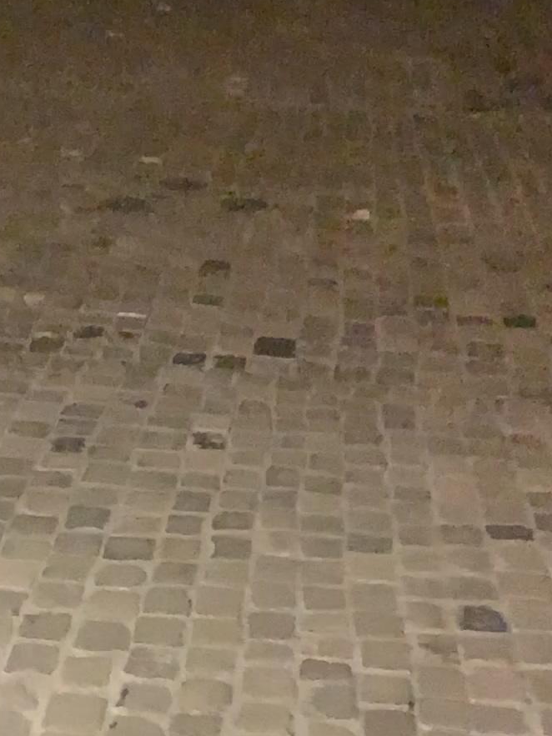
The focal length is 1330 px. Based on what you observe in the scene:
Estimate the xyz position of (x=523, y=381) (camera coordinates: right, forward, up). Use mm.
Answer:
(642, 3536, -37)

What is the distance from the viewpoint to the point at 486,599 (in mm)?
2508

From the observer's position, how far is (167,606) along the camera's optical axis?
242cm

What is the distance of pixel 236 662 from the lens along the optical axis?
2.26 metres

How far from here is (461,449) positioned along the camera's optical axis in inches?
123

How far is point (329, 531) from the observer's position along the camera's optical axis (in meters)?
2.72

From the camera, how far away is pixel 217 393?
3340 mm

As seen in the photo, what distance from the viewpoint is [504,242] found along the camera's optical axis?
4473 mm

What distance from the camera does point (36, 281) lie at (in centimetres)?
398

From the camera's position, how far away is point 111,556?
257 centimetres
